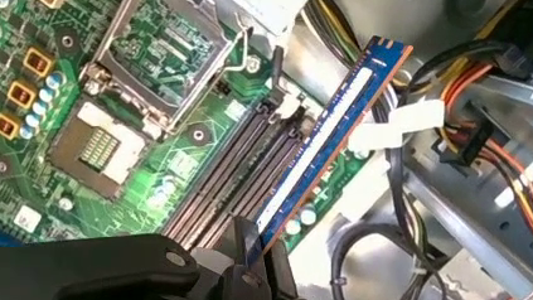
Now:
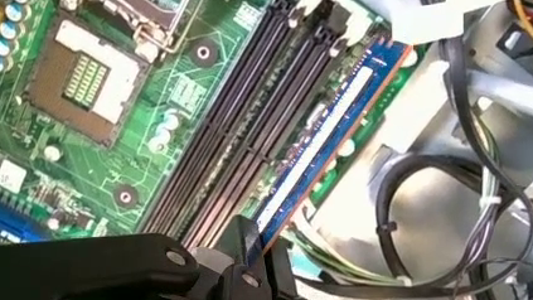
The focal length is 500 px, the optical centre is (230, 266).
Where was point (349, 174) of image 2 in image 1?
[311, 234]
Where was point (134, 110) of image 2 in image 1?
[137, 174]
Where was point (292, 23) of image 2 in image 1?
[271, 121]
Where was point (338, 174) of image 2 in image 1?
[301, 235]
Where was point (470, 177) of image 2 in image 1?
[408, 244]
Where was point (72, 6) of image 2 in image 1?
[94, 92]
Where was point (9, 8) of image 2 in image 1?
[42, 91]
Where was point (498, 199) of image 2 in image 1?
[423, 271]
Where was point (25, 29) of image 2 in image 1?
[53, 106]
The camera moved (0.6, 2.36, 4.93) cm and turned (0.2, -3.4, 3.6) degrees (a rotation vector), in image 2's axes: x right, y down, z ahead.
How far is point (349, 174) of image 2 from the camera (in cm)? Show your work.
In image 1: (311, 234)
Lens distortion: small
Without the rotation = (311, 234) rotated by (-0.2, 3.4, -3.6) degrees = (340, 229)
Parallax in y = 229 − 174 = 55 px
Pixels from centre = 229 − 266 = -37 px
Depth = (focal length × move down − pixels from centre × move ahead) / parallax = (500 × 2.36 − (-37) × 4.93) / 55 = (1180 − (-182.41)) / 55 = 1362.41 / 55 = 24.8 cm
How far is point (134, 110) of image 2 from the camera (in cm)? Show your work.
In image 1: (137, 174)
Lens distortion: small
Without the rotation = (137, 174) rotated by (-0.2, 3.4, -3.6) degrees = (162, 182)
Parallax in y = 182 − 110 = 72 px
Pixels from centre = 182 − 266 = -84 px
Depth = (focal length × move down − pixels from centre × move ahead) / parallax = (500 × 2.36 − (-84) × 4.93) / 72 = (1180 − (-414.12)) / 72 = 1594.12 / 72 = 22.1 cm
